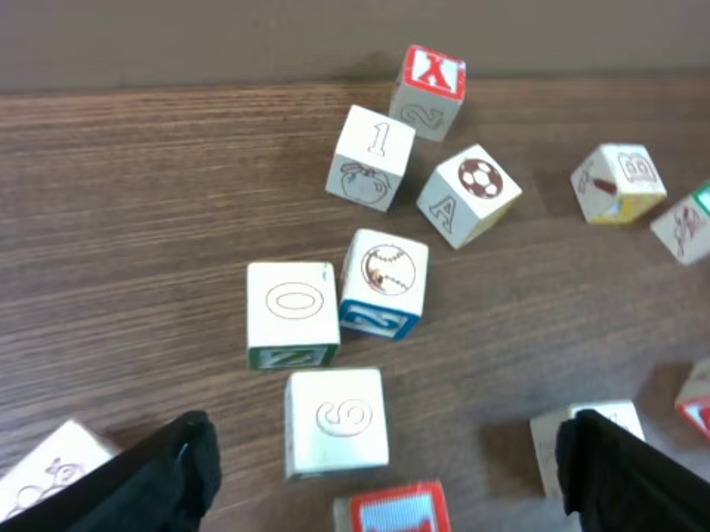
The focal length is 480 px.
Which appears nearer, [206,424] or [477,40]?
[206,424]

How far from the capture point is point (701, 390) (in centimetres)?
20.0

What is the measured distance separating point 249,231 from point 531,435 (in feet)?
0.481

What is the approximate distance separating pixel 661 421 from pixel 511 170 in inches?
5.67

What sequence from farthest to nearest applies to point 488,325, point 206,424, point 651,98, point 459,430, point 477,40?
point 651,98 > point 477,40 > point 488,325 > point 459,430 > point 206,424

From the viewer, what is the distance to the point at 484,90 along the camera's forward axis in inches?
11.03

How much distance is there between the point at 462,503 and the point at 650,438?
95 mm

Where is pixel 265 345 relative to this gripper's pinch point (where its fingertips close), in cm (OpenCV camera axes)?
(-3.6, -0.8, 6.4)

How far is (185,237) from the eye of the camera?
0.204 m

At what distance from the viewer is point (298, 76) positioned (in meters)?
0.255

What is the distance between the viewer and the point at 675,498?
0.193 ft

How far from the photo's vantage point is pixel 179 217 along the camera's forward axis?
0.680 feet

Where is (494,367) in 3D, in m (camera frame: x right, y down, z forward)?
(0.060, 0.044, 0.203)

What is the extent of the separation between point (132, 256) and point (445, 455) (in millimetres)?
145

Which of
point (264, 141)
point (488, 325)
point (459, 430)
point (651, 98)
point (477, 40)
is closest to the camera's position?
point (459, 430)

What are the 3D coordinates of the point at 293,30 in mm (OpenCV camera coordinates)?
(-29, -112, 231)

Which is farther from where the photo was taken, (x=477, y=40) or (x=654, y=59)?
(x=654, y=59)

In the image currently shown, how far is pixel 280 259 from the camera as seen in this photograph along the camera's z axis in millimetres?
207

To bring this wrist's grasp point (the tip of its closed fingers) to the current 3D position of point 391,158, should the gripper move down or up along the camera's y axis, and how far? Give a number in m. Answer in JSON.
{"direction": "up", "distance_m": 0.079}

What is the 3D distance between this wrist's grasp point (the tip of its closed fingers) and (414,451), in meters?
0.095

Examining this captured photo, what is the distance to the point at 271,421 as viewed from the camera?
177 mm

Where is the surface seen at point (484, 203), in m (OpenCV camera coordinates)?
(0.056, -0.027, 0.202)

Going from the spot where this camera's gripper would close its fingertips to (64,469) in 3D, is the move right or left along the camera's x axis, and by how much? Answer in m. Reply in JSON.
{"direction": "left", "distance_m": 0.084}

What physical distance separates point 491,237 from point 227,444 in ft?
0.491

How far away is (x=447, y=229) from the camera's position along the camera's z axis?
22.1 centimetres

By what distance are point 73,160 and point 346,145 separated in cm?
11.4

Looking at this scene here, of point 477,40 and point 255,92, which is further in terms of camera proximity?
point 477,40
